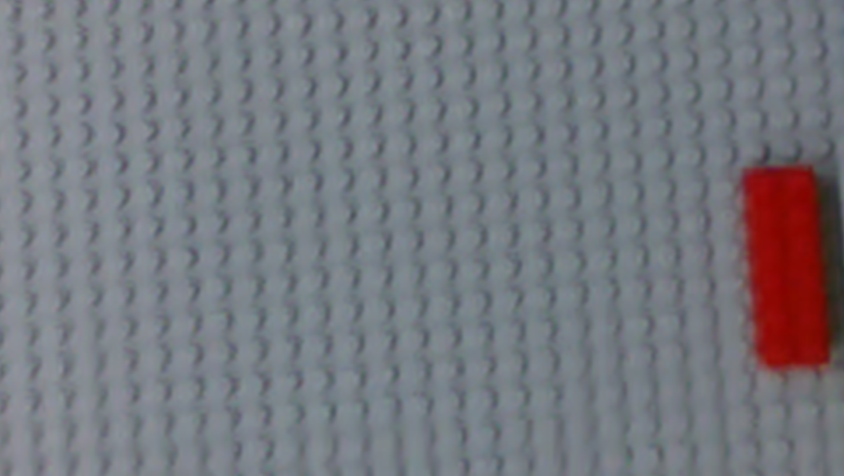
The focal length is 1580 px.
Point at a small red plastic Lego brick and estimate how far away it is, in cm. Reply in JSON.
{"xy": [779, 187], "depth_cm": 38.3}
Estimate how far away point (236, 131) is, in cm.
39.0
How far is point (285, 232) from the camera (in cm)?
39.0
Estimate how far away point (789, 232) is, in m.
0.381
